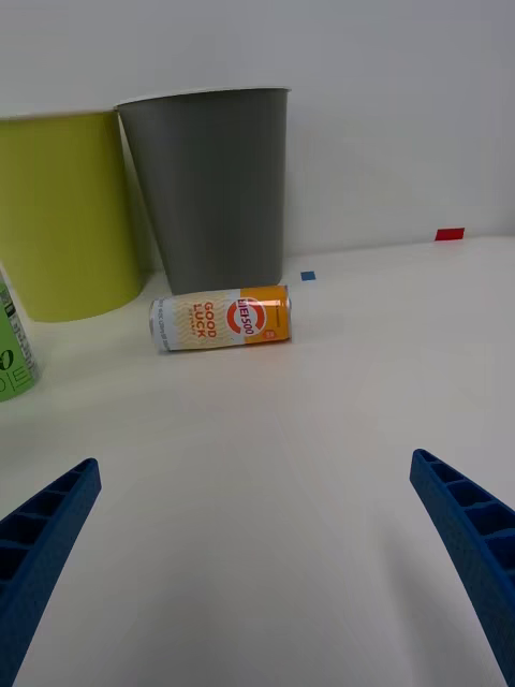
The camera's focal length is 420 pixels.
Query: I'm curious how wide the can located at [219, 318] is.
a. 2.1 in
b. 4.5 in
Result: a.
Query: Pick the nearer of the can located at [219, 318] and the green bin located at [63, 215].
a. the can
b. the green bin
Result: a.
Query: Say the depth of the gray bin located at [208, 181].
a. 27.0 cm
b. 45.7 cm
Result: b.
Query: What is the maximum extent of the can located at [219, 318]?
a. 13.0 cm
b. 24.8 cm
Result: a.
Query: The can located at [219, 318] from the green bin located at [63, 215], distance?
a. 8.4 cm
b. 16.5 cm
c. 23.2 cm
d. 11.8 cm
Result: c.
